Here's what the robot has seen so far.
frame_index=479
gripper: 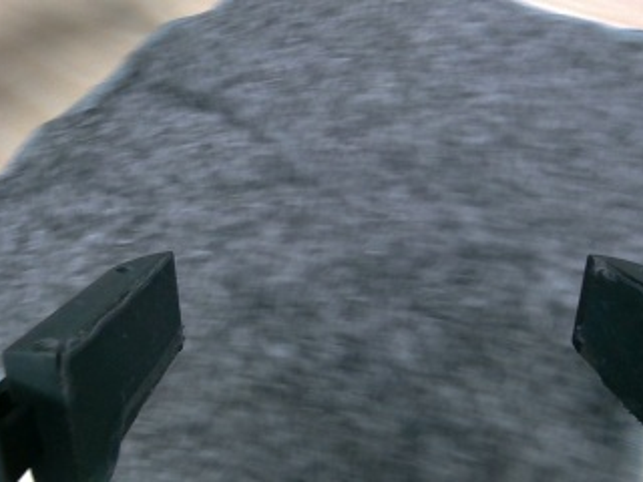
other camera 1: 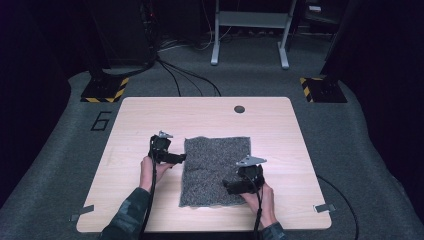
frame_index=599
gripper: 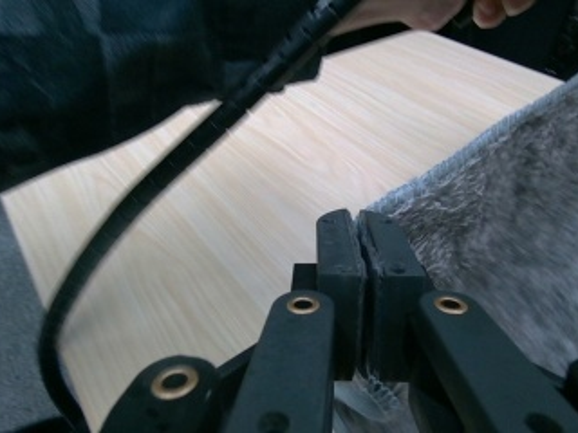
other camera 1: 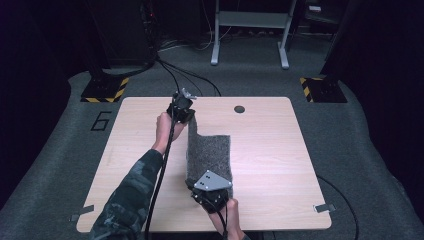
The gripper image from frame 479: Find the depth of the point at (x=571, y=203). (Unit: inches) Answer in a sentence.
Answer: Measured from the camera, the point at (x=571, y=203) is 6 in away.
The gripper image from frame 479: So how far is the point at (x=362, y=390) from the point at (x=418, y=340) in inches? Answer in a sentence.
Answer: A straight line from the point at (x=362, y=390) to the point at (x=418, y=340) would be 1 in long.
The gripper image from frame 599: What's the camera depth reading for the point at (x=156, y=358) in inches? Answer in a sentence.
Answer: From the lens, the point at (x=156, y=358) is about 9 in away.
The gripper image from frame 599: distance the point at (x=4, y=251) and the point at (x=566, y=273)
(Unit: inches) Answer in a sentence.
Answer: The estimated distance from the point at (x=566, y=273) to the point at (x=4, y=251) is 57 in.
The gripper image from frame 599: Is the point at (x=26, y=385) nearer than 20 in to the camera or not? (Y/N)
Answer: N
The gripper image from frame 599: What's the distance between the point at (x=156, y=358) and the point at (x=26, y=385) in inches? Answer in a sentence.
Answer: The direct distance between the point at (x=156, y=358) and the point at (x=26, y=385) works out to 37 in.
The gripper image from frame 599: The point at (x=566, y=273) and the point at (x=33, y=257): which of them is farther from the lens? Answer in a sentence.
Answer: Between the point at (x=566, y=273) and the point at (x=33, y=257), the object deeper in the scene is the point at (x=33, y=257).
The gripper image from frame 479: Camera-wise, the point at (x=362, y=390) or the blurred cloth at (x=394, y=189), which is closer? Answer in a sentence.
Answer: Of the point at (x=362, y=390) and the blurred cloth at (x=394, y=189), the shallower in depth is the point at (x=362, y=390).
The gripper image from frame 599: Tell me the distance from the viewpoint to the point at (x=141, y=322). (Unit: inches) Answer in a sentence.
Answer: The picture puts the point at (x=141, y=322) at a depth of 10 in.
